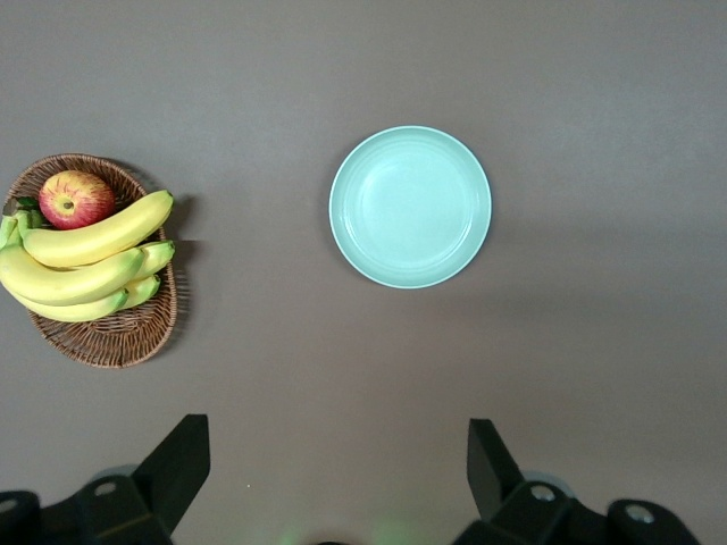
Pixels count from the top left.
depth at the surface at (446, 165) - 54 cm
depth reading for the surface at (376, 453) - 64 cm
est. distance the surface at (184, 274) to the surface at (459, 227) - 37 cm
